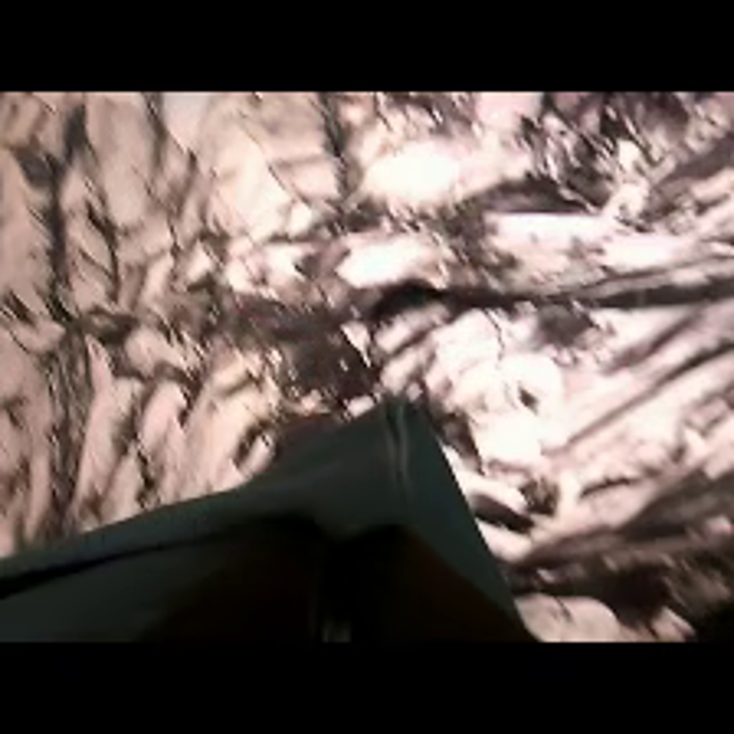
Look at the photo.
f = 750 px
Guess how far point (407,407) is from the lens. Report lengths in cm. No need to be exact.
roughly 24 centimetres
How far into the scene is point (591,309), counting from the camera (cm)? No need to be exact.
roughly 23 centimetres
camera to point (407,352) distance pls
Report lengths in cm. No need to be exact.
roughly 24 centimetres
Could you work out the distance between point (158,506) and point (476,444) (cm)? No need to be exact.
roughly 12 centimetres
